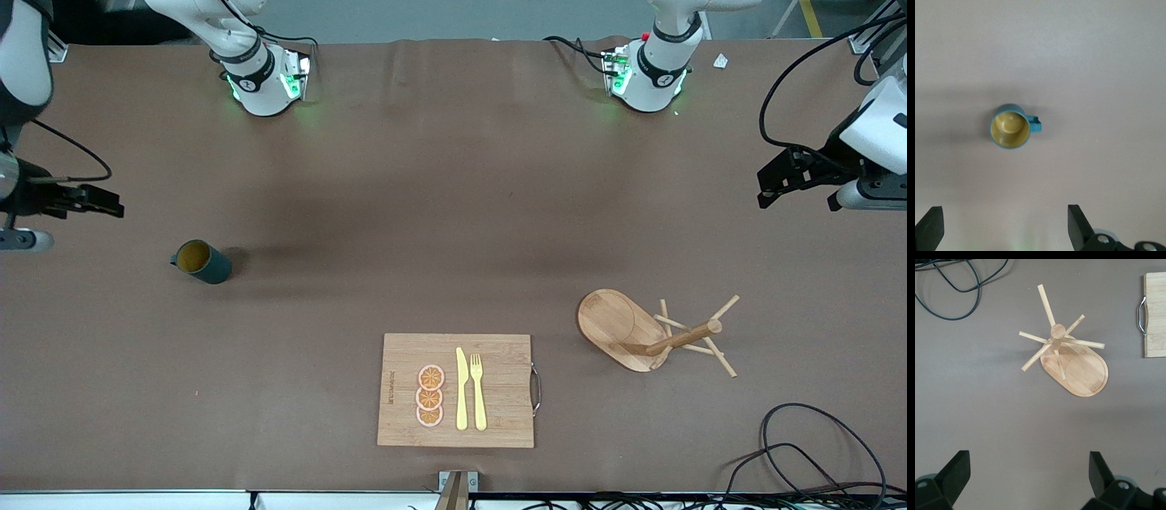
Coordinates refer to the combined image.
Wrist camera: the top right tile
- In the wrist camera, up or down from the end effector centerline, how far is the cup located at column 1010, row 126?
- Up 3.3 cm.
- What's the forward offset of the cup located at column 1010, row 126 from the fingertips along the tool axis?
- Around 34.7 cm.
